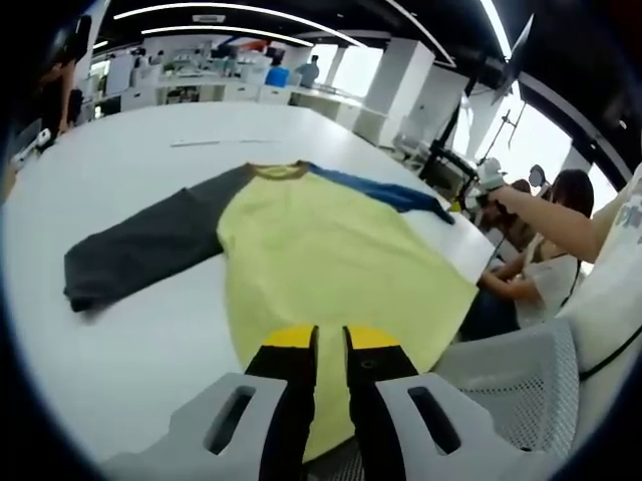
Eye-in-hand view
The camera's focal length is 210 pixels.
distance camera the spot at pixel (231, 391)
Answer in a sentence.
It's roughly 2.0 inches from the lens.

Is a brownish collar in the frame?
yes

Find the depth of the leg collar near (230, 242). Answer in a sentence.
I can't see the leg collar here.

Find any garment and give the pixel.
(331, 251)

